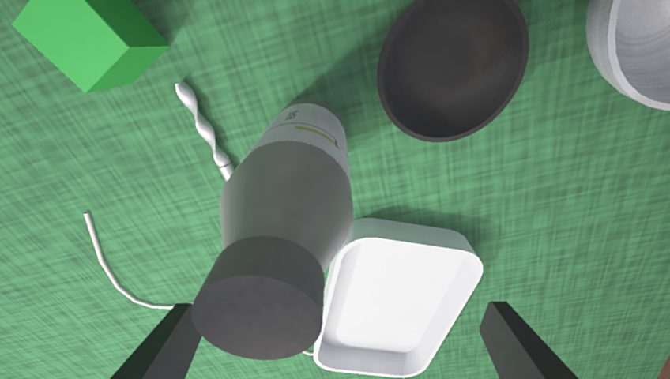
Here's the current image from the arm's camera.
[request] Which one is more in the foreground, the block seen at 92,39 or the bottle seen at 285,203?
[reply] the bottle
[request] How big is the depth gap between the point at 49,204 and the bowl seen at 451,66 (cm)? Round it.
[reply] 5 cm
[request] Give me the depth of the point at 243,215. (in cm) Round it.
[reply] 8 cm
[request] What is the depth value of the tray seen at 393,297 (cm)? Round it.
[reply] 26 cm
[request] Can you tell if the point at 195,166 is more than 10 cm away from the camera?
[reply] yes
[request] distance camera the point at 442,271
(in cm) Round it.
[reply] 24 cm
